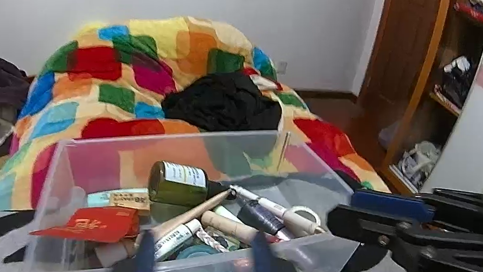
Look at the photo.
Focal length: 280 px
Seen from the camera, does reaching the red envelope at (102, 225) from its right put the hand between the green bottle at (176, 183) and the red envelope?
A: no
B: yes
Answer: B
If a pointer landed on the red envelope when it was meant for the green bottle at (176, 183), which direction would correct it, left or right?
A: right
B: left
Answer: A
